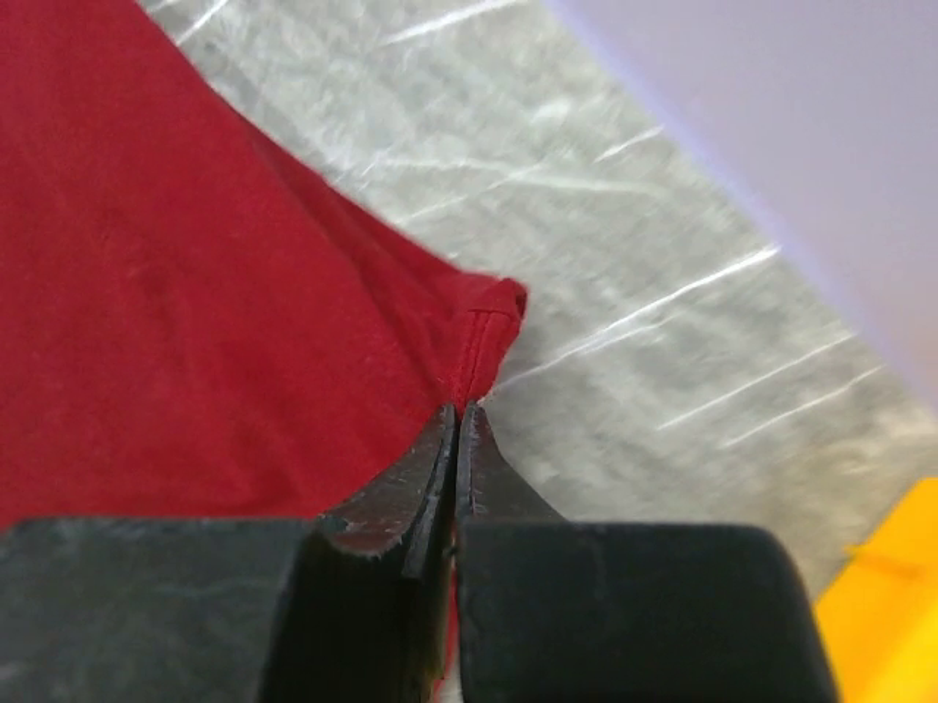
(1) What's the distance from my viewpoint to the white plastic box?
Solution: About 9.4 inches.
